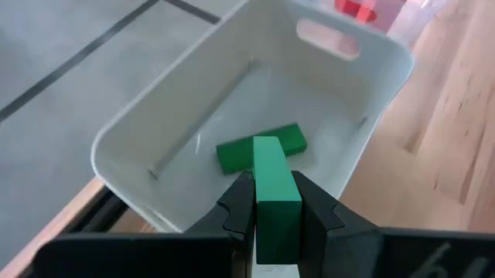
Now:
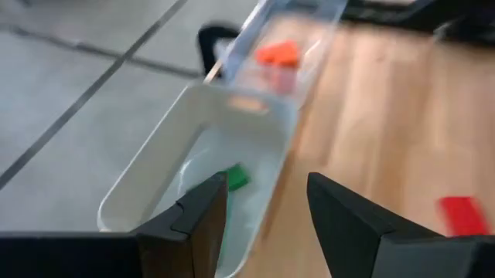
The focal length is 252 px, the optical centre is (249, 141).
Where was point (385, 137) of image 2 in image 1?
out of view
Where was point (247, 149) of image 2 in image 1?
[308, 104]
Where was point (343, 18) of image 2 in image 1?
out of view
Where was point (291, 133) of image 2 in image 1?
[395, 88]
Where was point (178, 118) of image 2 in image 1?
[224, 38]
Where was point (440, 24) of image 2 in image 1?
out of view
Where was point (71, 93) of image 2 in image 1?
[101, 23]
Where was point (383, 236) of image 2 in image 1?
on the gripper
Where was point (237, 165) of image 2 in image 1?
[294, 126]
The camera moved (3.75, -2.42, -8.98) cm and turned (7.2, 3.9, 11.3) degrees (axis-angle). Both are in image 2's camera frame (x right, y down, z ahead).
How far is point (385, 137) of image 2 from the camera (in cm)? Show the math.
Match in image 1: out of view, so can't triangulate
Depth: about 33.7 cm
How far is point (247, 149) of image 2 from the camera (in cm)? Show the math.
Match in image 1: (308, 104)
Lens distortion: small
Corrected for the turn = (308, 104) rotated by (-7.2, -3.9, -11.3) degrees = (285, 127)
Disparity in x = 285 - 247 = 38 px
Pixels from centre = 285 - 249 = 36 px
Depth = (focal length * move right - pixels from centre * move ahead) / disparity = (252 * 3.75 - 36 * (-8.98)) / 38 = (945 - (-323.28)) / 38 = 1268.28 / 38 = 33.4 cm
